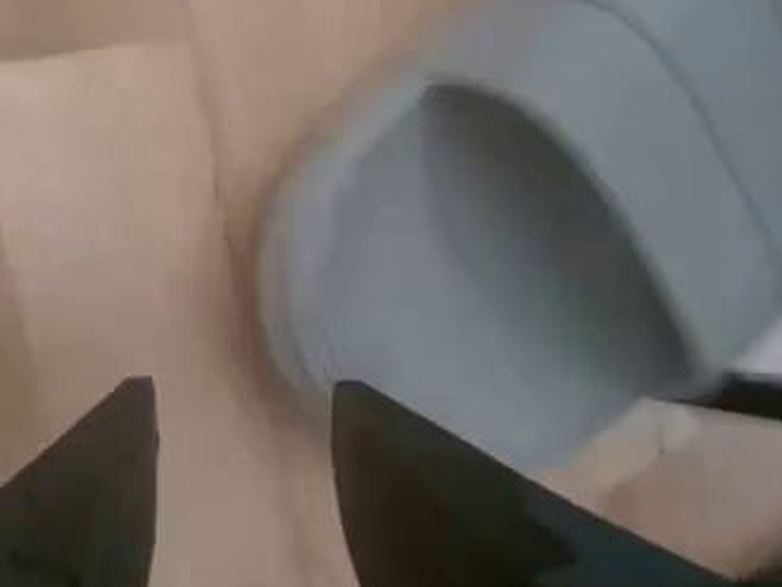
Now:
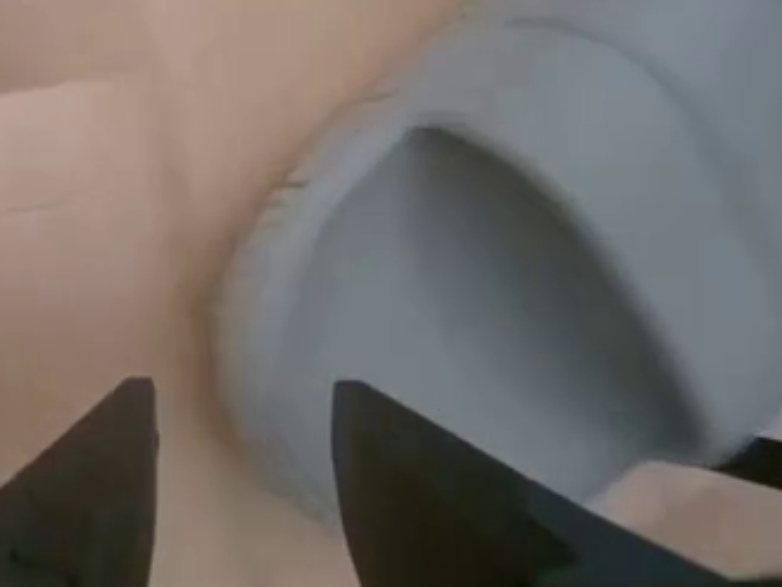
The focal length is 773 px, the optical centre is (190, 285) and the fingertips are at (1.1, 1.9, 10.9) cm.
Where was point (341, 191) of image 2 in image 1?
[368, 142]
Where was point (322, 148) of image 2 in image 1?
[347, 109]
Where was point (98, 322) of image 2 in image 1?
[150, 271]
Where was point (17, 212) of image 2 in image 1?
[79, 164]
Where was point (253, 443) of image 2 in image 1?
[290, 386]
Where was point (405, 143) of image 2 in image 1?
[425, 100]
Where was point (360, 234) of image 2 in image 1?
[385, 183]
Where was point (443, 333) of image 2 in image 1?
[461, 277]
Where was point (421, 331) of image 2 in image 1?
[442, 276]
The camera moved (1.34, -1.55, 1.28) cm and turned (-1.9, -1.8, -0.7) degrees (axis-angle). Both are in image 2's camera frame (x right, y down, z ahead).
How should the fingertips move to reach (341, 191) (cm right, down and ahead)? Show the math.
In image 1: (368, 142)
Lens distortion: small
With the camera's turn undone = (368, 142) rotated by (1.9, 1.8, 0.7) degrees = (397, 116)
Shift in y = 116 - 191 = -75 px
Pixels from centre = 116 - 285 = -169 px
Depth = (focal length × move down - pixels from centre × move ahead) / shift = (773 × (-1.55) - (-169) × 1.28) / (-75) = (-1198.15 - (-216.32)) / (-75) = -981.83 / (-75) = 13.1 cm
Right of the camera = (x - centre x) × depth / focal length = (341 - 190) × 13.1 / 773 = 2.6 cm
Down from the camera = (y - centre y) × depth / focal length = (191 - 285) × 13.1 / 773 = -1.6 cm
Offset = (right, down, depth) - fingertips = (2.6, -1.6, 13.1) - (1.1, 1.9, 10.9) = (1.5, -3.5, 2.2) cm
Would the fingertips close on that exact spot? no
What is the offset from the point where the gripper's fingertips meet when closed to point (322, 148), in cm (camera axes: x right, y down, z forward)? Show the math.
In image 1: (347, 109)
Lens distortion: small
With the camera's turn undone = (347, 109) rotated by (1.9, 1.8, 0.7) degrees = (376, 83)
Shift in y = 83 - 148 = -65 px
Pixels from centre = 83 - 285 = -202 px
Depth = (focal length × move down - pixels from centre × move ahead) / shift = (773 × (-1.55) - (-202) × 1.28) / (-65) = (-1198.15 - (-258.56)) / (-65) = -939.59 / (-65) = 14.5 cm
Right of the camera = (x - centre x) × depth / focal length = (322 - 190) × 14.5 / 773 = 2.5 cm
Down from the camera = (y - centre y) × depth / focal length = (148 - 285) × 14.5 / 773 = -2.6 cm
Offset = (right, down, depth) - fingertips = (2.5, -2.6, 14.5) - (1.1, 1.9, 10.9) = (1.4, -4.5, 3.6) cm
Would the fingertips close on that exact spot? no
